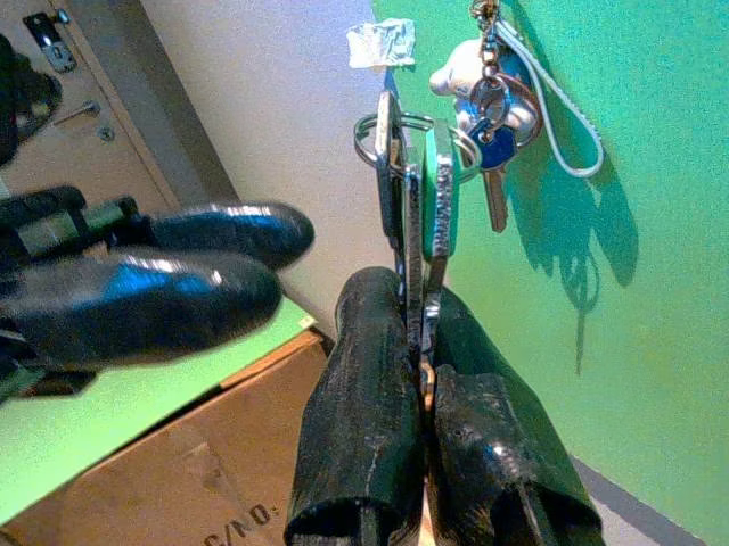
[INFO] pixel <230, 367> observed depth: 30 inches
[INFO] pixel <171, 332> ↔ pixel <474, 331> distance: 3 inches
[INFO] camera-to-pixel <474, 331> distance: 3 inches
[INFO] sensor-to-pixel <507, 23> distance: 6 inches
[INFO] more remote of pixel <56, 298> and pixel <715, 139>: Pixel <715, 139>
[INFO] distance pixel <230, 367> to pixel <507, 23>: 27 inches
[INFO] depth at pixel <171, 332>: 4 inches
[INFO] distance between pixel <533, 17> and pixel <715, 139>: 3 inches
